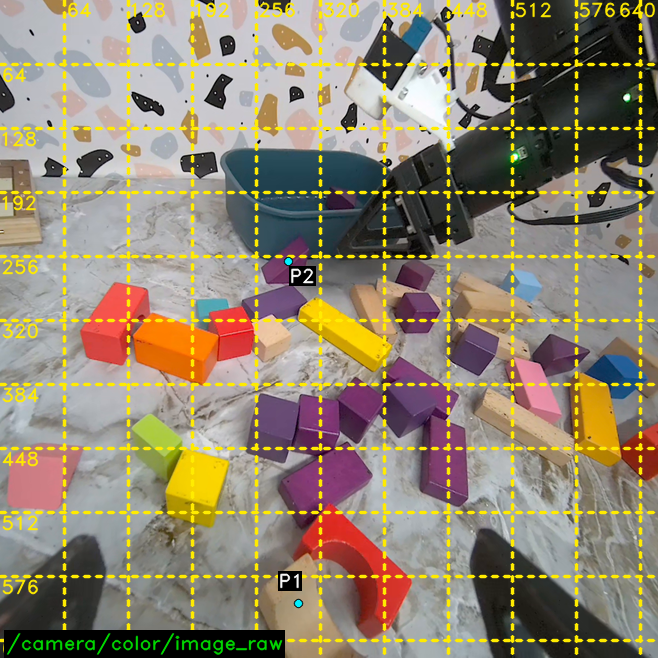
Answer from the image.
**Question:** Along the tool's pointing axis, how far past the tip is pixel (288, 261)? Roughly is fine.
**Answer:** Approx. 314 millimeters

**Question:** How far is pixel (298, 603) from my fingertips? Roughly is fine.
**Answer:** Approx. 117 millimeters

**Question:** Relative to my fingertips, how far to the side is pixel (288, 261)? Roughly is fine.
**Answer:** 1 millimeter right

